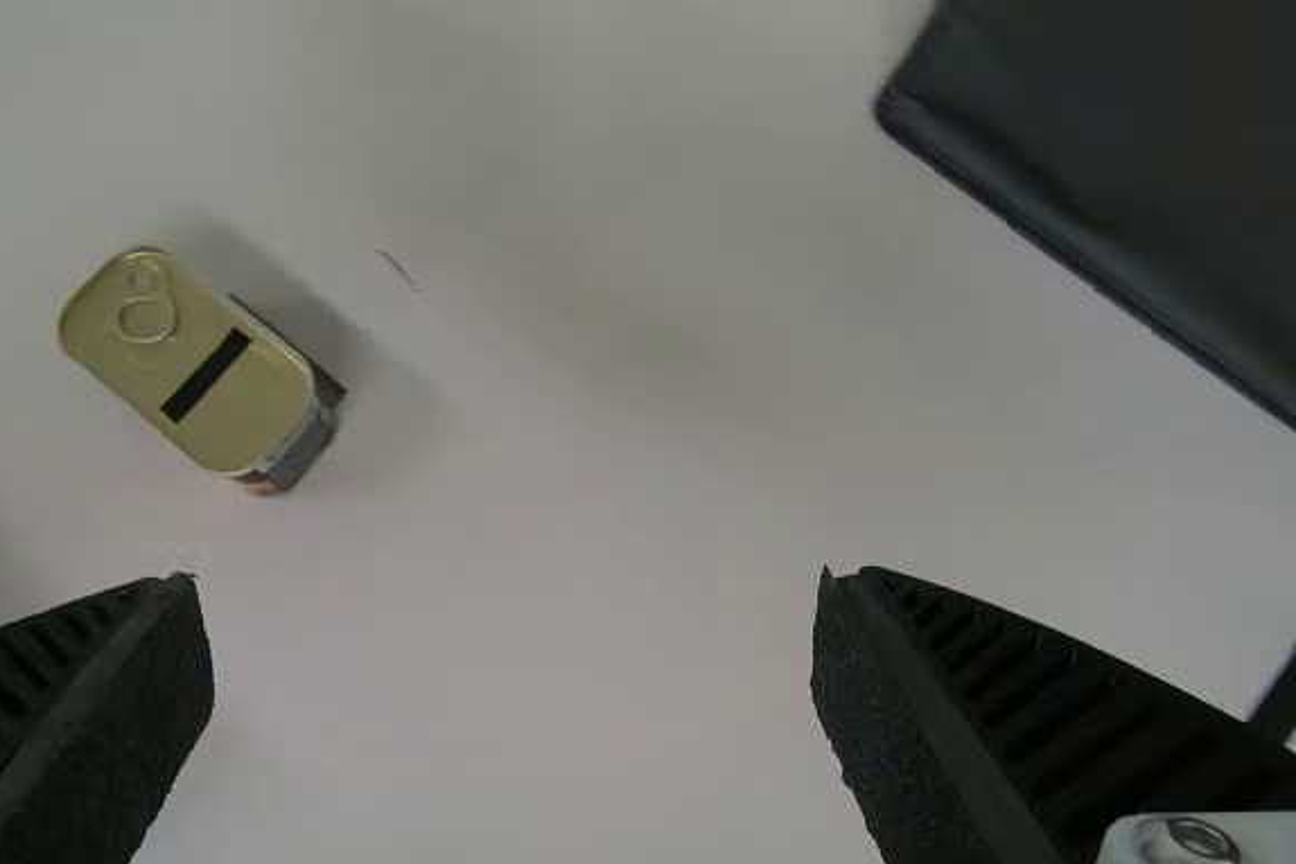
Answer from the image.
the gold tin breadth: 2.2 inches
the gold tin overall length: 4.2 inches
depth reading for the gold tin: 13.2 inches
